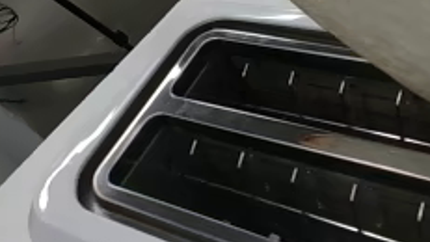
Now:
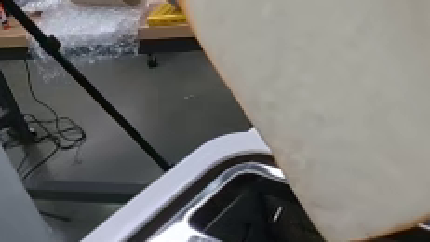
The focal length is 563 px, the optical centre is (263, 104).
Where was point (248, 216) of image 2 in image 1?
[219, 77]
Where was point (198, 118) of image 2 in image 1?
out of view
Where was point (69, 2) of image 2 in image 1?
out of view
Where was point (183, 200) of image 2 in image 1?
[161, 74]
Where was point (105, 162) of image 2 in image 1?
[45, 39]
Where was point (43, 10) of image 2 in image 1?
out of view
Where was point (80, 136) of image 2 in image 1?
[12, 16]
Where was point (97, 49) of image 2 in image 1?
out of view
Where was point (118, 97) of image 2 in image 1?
out of view
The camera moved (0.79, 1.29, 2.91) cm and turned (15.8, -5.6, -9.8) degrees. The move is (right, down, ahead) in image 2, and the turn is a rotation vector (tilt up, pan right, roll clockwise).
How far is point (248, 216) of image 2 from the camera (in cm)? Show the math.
Match in image 1: (219, 77)
Lens distortion: small
Without the rotation = (219, 77) rotated by (-15.8, 5.6, 9.8) degrees = (266, 231)
Shift in x = 266 − 248 = 18 px
Pixels from centre = 266 − 263 = 3 px
Depth = (focal length × move right − pixels from centre × move ahead) ÷ shift = (563 × 0.79 − 3 × 2.91) ÷ 18 = (444.77 − 8.73) ÷ 18 = 436.04 ÷ 18 = 24.2 cm
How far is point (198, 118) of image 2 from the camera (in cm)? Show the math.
Match in image 1: out of view, so can't triangulate
Depth by eye ≈ 239.4 cm
